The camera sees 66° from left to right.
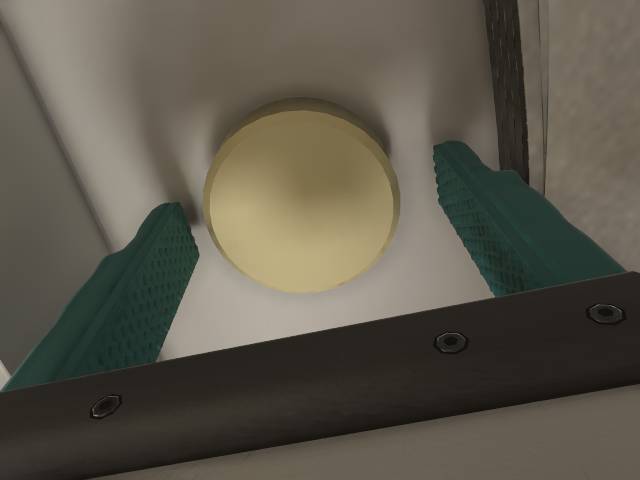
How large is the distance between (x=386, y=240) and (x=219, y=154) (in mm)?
66

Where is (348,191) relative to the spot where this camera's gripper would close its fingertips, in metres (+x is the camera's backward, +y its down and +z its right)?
(0.016, -0.003, 0.013)

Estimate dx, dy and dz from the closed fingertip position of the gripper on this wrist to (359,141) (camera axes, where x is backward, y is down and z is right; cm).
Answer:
(2.4, -1.8, 1.6)

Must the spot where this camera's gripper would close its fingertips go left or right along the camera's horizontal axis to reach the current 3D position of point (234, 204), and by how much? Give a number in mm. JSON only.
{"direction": "left", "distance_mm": 26}

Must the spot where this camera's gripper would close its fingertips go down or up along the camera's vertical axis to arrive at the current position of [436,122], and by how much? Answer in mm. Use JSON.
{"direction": "up", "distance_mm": 30}

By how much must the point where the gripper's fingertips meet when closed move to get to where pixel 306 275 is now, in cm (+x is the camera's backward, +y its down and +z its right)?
(0.1, 2.7, -0.2)

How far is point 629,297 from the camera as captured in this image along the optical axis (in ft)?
0.223

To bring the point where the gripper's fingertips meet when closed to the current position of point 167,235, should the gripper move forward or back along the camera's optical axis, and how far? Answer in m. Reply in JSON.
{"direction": "back", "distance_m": 0.020}

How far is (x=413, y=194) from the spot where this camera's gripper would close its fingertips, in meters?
0.044

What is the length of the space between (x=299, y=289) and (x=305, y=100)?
69mm

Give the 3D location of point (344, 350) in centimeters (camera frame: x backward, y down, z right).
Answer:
(-7.2, 1.6, 0.4)

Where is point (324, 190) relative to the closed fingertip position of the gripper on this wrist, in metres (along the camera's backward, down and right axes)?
(0.016, -0.003, 0.005)

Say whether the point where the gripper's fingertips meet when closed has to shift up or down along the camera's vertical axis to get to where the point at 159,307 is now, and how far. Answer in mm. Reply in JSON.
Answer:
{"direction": "down", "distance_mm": 34}

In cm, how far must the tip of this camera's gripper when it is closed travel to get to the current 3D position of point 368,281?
5.3

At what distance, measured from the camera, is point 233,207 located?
0.171 meters

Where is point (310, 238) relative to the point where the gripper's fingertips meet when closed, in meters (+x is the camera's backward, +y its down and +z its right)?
(0.008, 0.013, 0.000)

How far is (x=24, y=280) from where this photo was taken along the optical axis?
15.4 centimetres

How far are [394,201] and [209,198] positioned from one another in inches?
2.51

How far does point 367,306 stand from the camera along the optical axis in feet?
0.738

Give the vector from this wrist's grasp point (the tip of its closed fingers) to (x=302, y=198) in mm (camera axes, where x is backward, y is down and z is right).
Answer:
(15, 0, -3)
